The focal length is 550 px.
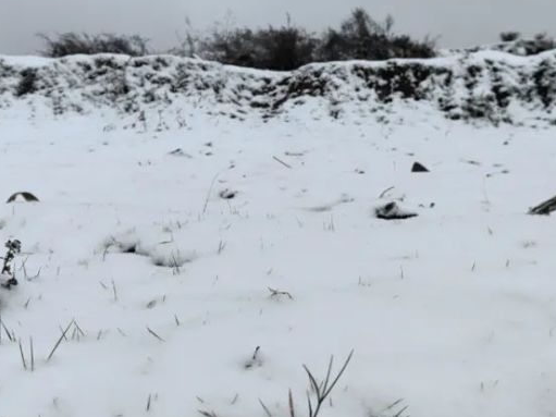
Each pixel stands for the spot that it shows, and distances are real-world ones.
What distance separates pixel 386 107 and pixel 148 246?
8.65 m

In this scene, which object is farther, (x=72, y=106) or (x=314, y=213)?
(x=72, y=106)

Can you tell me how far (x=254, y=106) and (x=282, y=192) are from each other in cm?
724

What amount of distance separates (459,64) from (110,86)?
26.0 ft

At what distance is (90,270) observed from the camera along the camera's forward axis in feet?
9.81

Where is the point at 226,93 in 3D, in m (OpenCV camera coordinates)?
(-1.16, -2.67, 12.76)

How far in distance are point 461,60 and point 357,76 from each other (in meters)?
2.35

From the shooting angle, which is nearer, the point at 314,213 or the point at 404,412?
the point at 404,412

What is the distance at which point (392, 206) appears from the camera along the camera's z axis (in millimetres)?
4044

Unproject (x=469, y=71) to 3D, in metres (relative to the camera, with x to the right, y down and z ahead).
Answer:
(4.18, -3.00, 11.74)

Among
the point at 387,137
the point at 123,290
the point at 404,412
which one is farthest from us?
the point at 387,137

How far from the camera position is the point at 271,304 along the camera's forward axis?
2308 millimetres

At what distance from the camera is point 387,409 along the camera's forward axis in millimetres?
1576

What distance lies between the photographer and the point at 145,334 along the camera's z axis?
6.93 feet

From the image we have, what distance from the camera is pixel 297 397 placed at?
163cm

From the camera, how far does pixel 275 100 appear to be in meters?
12.5

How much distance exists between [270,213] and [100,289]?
192 centimetres

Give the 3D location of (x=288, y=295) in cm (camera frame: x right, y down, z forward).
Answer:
(5, 37, 238)

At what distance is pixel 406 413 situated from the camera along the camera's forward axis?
1.57 meters

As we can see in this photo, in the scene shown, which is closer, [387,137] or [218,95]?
[387,137]

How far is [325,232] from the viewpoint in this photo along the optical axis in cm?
350

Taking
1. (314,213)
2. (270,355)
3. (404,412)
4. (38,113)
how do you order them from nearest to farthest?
(404,412), (270,355), (314,213), (38,113)

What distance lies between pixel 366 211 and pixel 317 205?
69 centimetres
